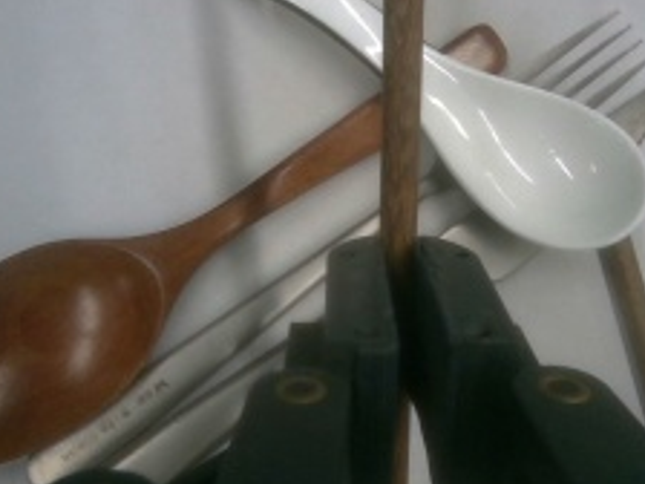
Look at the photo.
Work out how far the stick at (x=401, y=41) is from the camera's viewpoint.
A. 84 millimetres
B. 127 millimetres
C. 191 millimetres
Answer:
A
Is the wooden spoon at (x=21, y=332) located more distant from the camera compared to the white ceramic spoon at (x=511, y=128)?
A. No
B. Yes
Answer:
A
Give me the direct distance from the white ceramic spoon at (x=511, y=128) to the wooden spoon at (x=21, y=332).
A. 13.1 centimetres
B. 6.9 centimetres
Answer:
A
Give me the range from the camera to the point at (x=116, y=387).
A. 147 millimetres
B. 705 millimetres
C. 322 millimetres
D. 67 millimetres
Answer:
A
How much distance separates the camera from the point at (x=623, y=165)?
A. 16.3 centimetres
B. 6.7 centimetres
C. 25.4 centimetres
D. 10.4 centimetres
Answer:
A
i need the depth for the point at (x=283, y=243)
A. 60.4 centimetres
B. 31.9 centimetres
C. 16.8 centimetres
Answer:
C
